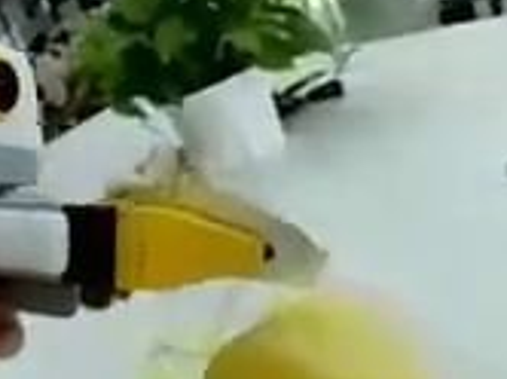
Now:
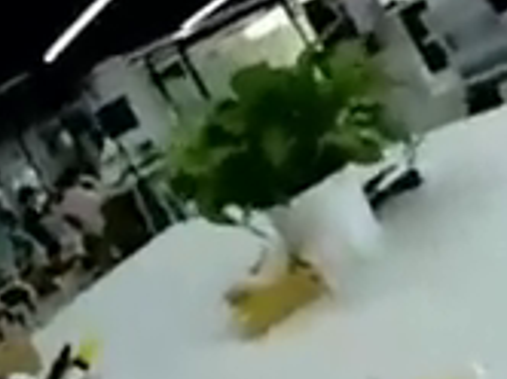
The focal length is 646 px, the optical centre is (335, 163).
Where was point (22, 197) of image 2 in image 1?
out of view
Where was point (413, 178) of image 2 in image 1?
[334, 90]
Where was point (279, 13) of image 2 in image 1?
out of view
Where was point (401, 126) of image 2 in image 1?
[320, 34]
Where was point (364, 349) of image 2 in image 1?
hidden
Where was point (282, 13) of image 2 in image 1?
out of view
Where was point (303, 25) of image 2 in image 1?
out of view
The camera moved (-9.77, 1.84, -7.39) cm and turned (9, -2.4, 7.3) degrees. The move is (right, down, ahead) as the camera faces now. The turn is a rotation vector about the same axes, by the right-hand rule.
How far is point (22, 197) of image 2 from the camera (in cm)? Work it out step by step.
Same point in image 1: out of view, so can't triangulate
Depth ≈ 572.4 cm
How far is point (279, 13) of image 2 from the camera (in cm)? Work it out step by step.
Same point in image 1: out of view, so can't triangulate
Depth ≈ 611.2 cm
